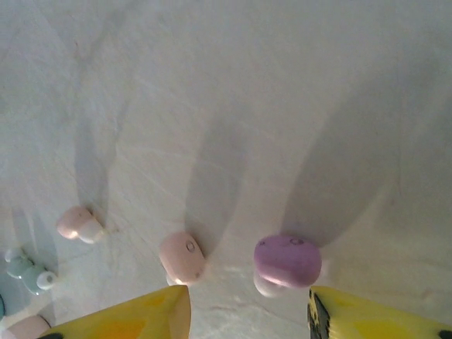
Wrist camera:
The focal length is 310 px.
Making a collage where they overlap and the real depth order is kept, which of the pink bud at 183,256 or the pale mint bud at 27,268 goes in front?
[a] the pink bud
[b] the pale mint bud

[a] the pink bud

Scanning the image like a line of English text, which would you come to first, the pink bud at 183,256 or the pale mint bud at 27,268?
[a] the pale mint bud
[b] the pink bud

[a] the pale mint bud

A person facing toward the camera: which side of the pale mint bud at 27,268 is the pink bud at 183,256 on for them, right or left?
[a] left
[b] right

[a] left

